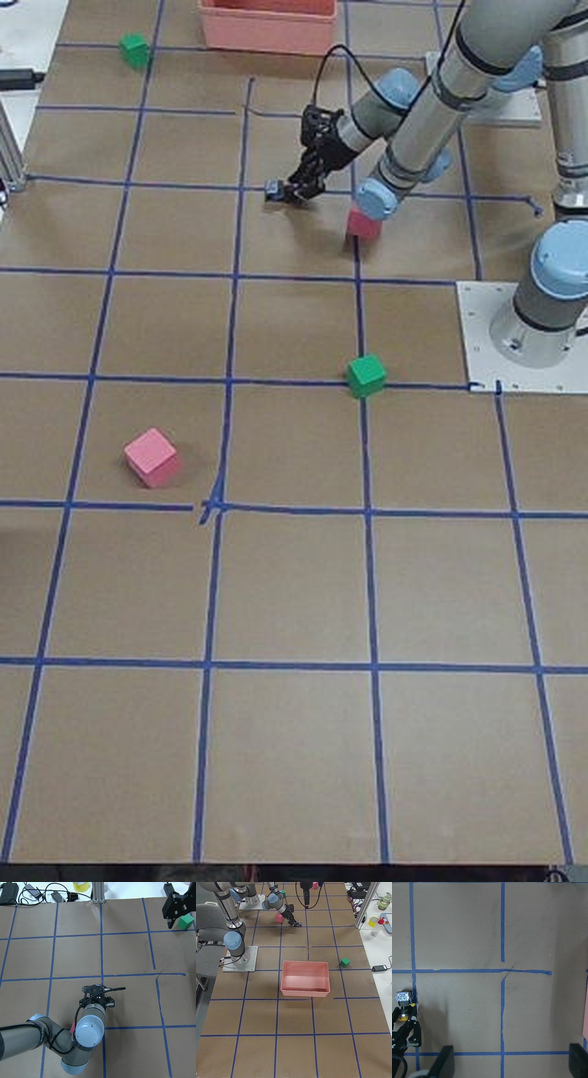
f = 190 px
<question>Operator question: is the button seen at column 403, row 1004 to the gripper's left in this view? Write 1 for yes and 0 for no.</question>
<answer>1</answer>
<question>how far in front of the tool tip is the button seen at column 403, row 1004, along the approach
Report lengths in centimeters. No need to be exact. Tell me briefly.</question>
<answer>The button seen at column 403, row 1004 is 33 cm ahead.</answer>
